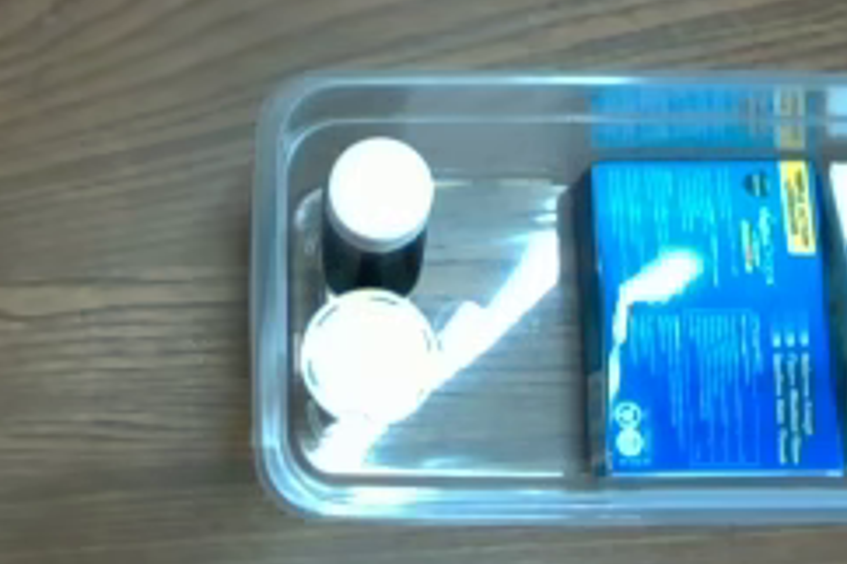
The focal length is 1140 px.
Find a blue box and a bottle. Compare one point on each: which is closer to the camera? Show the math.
Blue box: pixel (712, 401), depth ≈ 39.3 cm
Bottle: pixel (379, 197), depth ≈ 31.6 cm
Compare the depths: 31.6 < 39.3
Closer: bottle
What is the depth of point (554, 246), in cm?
43.5
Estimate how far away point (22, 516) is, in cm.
41.1
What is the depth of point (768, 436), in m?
0.39
